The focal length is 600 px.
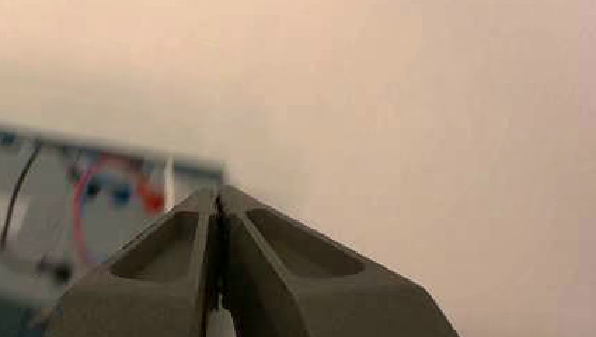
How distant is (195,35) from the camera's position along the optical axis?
0.48 meters

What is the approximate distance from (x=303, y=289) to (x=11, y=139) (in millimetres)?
362

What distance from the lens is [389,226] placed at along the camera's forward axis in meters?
0.42

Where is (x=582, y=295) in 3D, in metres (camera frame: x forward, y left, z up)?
(0.393, -0.161, -0.072)

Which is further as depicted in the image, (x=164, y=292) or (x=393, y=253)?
(x=393, y=253)

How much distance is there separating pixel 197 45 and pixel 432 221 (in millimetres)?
225

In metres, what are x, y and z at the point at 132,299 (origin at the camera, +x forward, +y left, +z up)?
(0.081, 0.023, -0.018)

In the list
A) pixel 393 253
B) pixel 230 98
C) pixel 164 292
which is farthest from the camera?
pixel 230 98

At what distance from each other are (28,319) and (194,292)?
31.4 cm

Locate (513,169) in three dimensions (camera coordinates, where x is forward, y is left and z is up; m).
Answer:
(0.423, -0.136, 0.001)

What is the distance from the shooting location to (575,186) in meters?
0.42

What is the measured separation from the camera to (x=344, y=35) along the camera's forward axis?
47.2 centimetres

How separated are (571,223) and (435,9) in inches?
7.00

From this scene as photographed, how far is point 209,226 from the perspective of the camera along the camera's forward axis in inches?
4.52

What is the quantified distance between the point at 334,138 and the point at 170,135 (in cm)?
12.4

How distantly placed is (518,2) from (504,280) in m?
0.20

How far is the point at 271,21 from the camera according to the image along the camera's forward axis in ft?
1.58

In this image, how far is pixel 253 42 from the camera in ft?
1.57

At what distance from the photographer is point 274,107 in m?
0.46

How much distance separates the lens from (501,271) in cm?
40.1

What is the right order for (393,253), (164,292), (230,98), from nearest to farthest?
(164,292) < (393,253) < (230,98)

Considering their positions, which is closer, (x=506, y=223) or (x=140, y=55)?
(x=506, y=223)
